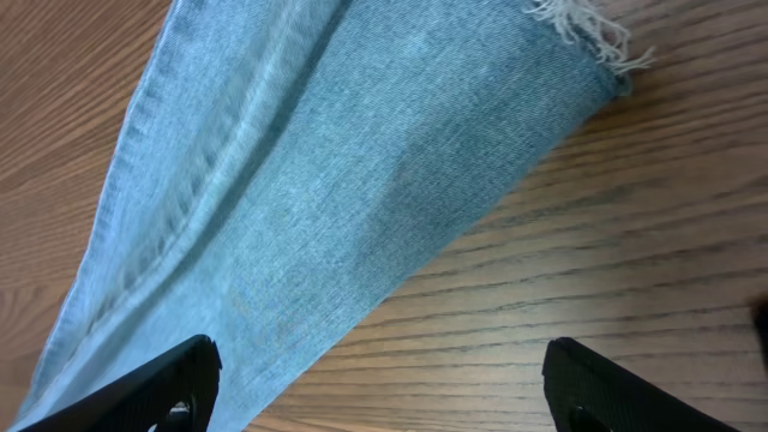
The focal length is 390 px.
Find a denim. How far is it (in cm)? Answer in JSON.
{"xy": [340, 121], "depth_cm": 16.7}
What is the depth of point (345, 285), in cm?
19.7
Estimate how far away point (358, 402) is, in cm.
22.4
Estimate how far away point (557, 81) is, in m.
0.129
